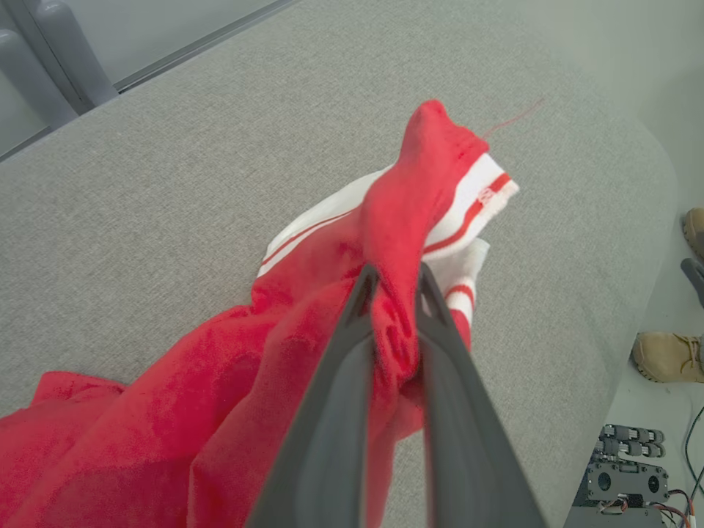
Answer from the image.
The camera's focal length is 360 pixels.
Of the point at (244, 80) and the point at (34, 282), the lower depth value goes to the point at (34, 282).
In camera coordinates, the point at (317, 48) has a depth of 13 inches.
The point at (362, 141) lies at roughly 12 inches from the camera.
